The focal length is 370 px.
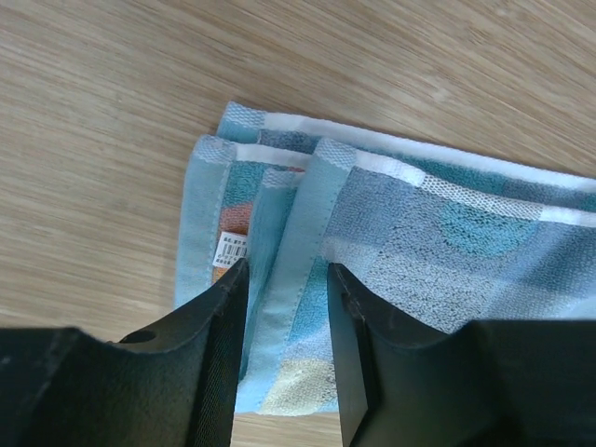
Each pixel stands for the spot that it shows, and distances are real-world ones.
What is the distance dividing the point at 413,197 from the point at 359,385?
9.0 cm

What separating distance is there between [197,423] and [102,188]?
0.108 metres

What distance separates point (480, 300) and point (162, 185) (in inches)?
6.07

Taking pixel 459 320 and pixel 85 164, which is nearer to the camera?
pixel 85 164

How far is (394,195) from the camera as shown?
5.76 inches

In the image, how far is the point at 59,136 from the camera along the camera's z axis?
132 millimetres

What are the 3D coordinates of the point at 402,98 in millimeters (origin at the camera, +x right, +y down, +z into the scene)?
(40, -49, 139)

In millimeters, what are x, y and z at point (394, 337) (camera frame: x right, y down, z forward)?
(19, 23, 73)

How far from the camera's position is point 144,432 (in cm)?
5.1

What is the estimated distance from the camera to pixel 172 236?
0.157m

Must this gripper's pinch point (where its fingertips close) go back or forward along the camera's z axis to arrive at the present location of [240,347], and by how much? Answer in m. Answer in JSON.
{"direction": "back", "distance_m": 0.028}

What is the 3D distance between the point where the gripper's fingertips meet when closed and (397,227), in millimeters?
48

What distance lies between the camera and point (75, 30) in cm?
11.6

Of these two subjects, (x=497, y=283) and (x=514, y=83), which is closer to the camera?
(x=514, y=83)

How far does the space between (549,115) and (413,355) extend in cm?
14.8

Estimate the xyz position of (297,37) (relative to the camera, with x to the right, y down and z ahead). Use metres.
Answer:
(0.000, -0.064, 0.124)

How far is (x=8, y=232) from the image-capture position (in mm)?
148

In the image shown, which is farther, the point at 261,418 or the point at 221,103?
the point at 261,418

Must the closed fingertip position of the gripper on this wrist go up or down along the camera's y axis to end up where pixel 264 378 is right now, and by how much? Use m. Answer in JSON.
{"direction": "down", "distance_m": 0.054}

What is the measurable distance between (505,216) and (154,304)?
16.5 centimetres

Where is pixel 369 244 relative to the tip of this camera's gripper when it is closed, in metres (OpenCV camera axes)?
(0.033, -0.010, 0.005)

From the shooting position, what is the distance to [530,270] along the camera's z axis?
0.172 meters

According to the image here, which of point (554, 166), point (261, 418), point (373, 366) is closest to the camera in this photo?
point (373, 366)

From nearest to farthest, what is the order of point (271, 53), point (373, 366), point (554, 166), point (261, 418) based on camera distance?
1. point (373, 366)
2. point (271, 53)
3. point (554, 166)
4. point (261, 418)

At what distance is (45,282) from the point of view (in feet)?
0.531

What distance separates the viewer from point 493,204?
15.5cm

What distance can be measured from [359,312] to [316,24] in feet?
0.314
